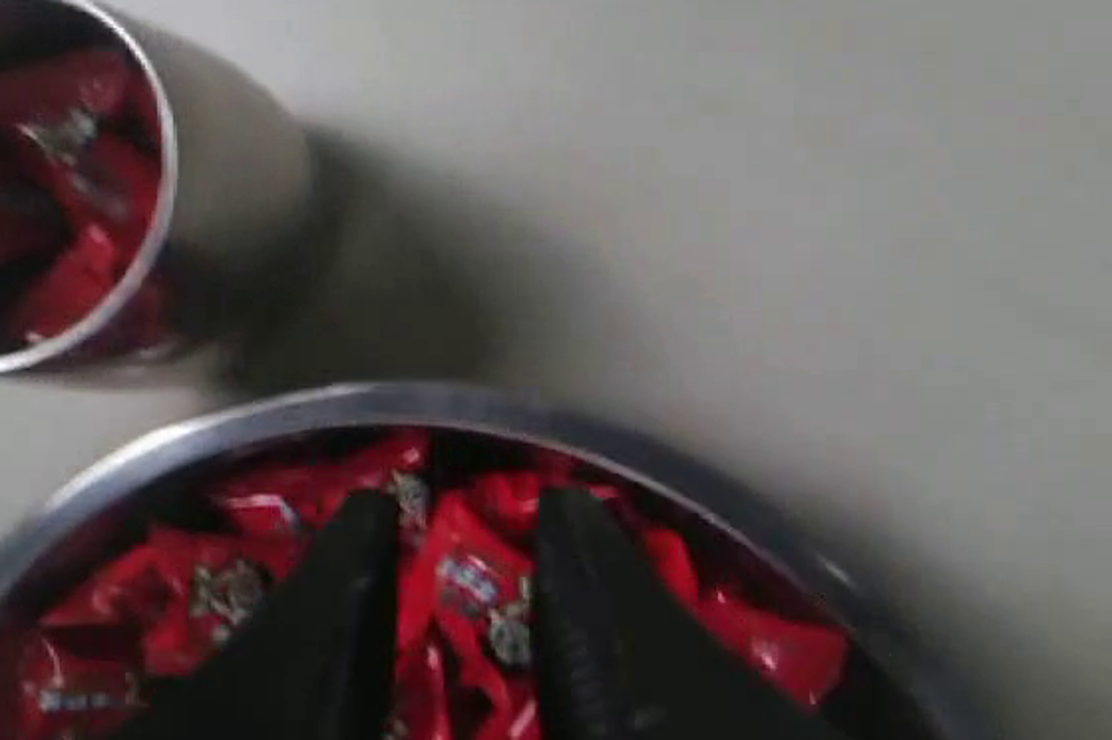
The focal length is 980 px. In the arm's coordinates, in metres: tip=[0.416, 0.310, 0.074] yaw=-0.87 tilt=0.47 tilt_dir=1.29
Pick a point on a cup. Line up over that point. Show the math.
Cup: at (235, 182)
Where the gripper would land: (558, 475)
Gap right in the image ≈ -0.051 m
Gap up in the image ≈ 0.052 m
Image right, in the arm's axes = (cos(yaw), sin(yaw)) = (cos(-0.87), sin(-0.87)) = (0.645, -0.764)
Image up, in the arm's axes = (-sin(yaw), cos(yaw)) = (0.764, 0.645)
Move = gap right * image right + gap up * image up = -0.051 * (0.645, -0.764) + 0.052 * (0.764, 0.645) = (0.007, 0.073) m
New position = tip + move = (0.416, 0.310) + (0.007, 0.073) = (0.423, 0.383) m
Length of the move = sqrt(0.007^2 + 0.073^2) = 0.073 m
Already lined up (within 0.02 m)? 0.073 >= 0.02, so no
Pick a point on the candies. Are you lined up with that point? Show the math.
Candies: at (774, 647)
Where the gripper would land: (558, 475)
Gap right in the image ≈ 0.038 m
Gap up in the image ≈ -0.027 m
Image right, in the arm's axes = (cos(yaw), sin(yaw)) = (cos(-0.87), sin(-0.87)) = (0.645, -0.764)
Image up, in the arm's axes = (-sin(yaw), cos(yaw)) = (0.764, 0.645)
Move = gap right * image right + gap up * image up = 0.038 * (0.645, -0.764) + (-0.027) * (0.764, 0.645) = (0.004, -0.046) m
New position = tip + move = (0.416, 0.310) + (0.004, -0.046) = (0.420, 0.264) m
Length of the move = sqrt(0.004^2 + (-0.046)^2) = 0.046 m
Lined up (within 0.02 m)? 0.046 >= 0.02, so no
